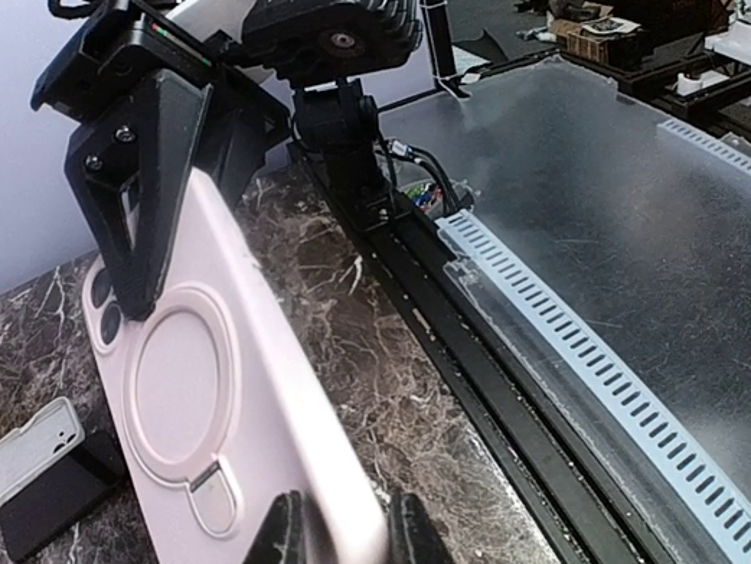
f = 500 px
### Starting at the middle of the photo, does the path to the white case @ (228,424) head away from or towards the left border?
towards

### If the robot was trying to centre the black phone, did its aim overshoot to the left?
no

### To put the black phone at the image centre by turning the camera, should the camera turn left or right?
left

